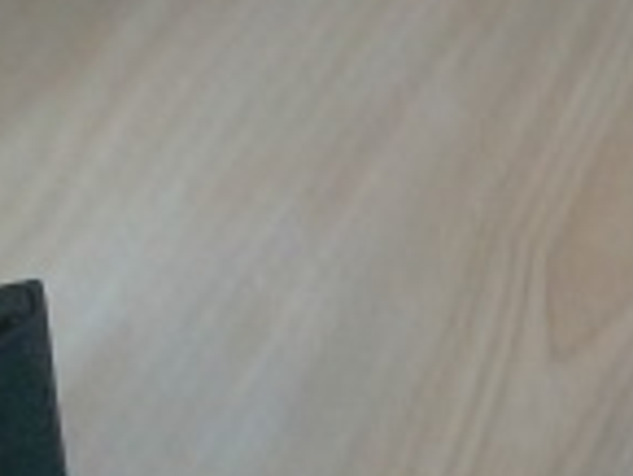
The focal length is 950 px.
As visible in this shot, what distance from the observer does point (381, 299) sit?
0.189 m

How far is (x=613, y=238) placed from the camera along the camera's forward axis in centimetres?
19.5

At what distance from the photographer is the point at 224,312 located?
189 millimetres

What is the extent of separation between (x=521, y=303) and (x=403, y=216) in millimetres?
32

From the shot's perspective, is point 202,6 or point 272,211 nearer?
point 272,211

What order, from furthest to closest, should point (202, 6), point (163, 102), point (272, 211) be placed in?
point (202, 6) > point (163, 102) > point (272, 211)

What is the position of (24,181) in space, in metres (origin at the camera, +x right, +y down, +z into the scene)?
(-0.062, -0.012, 0.212)

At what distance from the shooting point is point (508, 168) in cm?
20.8

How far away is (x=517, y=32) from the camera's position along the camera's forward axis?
236 mm

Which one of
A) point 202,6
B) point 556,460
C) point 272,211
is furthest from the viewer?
point 202,6

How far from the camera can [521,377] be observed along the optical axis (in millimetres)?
176

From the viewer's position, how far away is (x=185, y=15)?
24.3cm

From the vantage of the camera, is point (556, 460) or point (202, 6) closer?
point (556, 460)

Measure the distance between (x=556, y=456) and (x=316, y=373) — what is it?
0.047 m

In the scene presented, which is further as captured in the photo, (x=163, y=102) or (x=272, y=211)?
(x=163, y=102)

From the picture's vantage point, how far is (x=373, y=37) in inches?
9.32

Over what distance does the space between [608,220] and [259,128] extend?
8.1cm

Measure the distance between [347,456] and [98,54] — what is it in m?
0.121

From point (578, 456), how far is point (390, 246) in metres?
0.058

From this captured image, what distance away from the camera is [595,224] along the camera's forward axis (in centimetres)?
19.8

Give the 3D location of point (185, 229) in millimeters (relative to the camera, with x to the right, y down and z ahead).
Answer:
(-27, -2, 202)

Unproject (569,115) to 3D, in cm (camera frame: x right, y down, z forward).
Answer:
(5.9, -2.8, 21.8)

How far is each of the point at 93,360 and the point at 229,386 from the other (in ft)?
0.087
